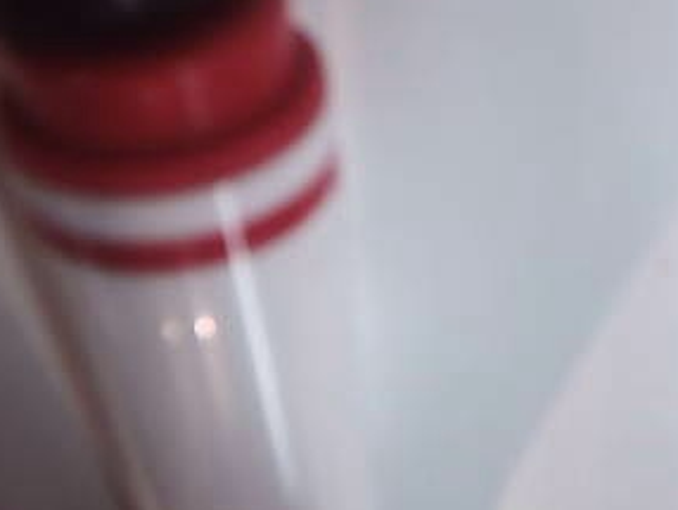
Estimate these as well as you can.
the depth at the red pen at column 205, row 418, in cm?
Looks like 6.3 cm.
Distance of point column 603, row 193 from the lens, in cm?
About 6.8 cm from the camera.
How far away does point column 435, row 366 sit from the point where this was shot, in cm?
About 7.7 cm.
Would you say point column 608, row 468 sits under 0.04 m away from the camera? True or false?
False
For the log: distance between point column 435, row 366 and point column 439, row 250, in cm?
Around 1.1 cm, point to point.
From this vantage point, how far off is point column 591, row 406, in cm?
Roughly 8.0 cm from the viewpoint.
